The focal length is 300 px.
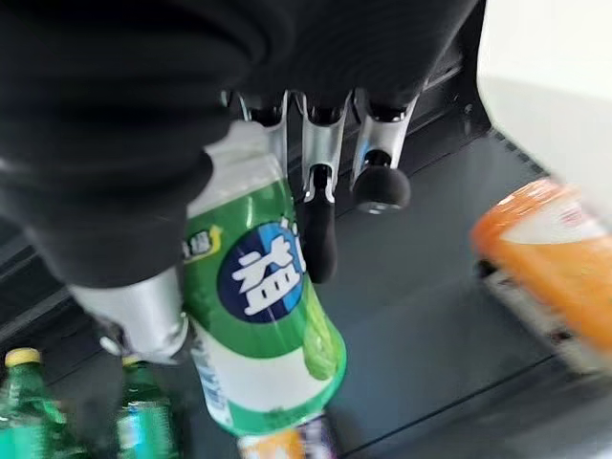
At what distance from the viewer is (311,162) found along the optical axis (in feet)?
0.511

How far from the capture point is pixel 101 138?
49mm

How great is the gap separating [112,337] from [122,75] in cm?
6.2

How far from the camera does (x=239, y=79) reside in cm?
6.0

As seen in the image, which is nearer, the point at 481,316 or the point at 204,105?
the point at 204,105

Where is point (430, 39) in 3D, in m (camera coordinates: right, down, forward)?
(0.031, -0.045, 0.067)

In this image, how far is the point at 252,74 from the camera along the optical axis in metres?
0.066

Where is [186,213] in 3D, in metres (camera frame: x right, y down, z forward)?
(-0.024, -0.007, 0.069)

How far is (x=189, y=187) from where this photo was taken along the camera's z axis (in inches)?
2.53

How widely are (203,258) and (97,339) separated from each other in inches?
25.53

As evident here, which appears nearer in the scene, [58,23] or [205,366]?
[58,23]

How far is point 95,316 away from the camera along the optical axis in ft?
0.244

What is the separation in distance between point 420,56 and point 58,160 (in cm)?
7.7

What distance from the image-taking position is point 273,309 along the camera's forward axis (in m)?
0.088

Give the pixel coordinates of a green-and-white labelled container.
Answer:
(263,325)

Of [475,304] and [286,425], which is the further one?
[475,304]

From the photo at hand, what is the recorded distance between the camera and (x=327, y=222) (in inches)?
5.76

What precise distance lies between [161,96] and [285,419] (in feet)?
0.305
